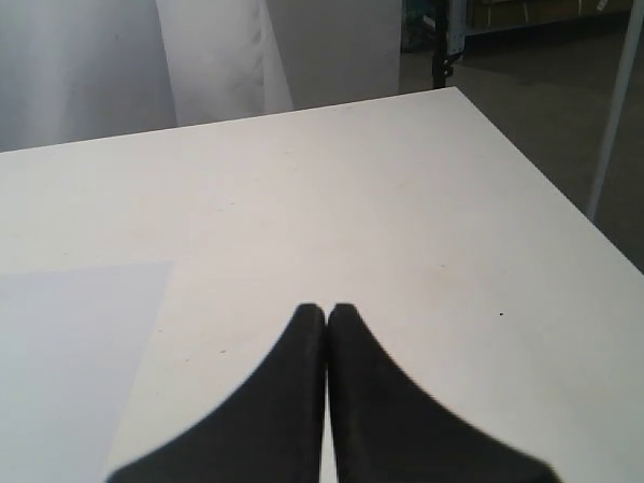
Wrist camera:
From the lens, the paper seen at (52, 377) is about 34.4 centimeters away.
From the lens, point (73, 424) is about 31.4 centimeters away.
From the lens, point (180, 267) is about 42.6 centimeters away.
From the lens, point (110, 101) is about 79.1 centimeters away.
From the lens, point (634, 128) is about 213.4 centimeters away.
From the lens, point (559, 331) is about 34.0 centimeters away.
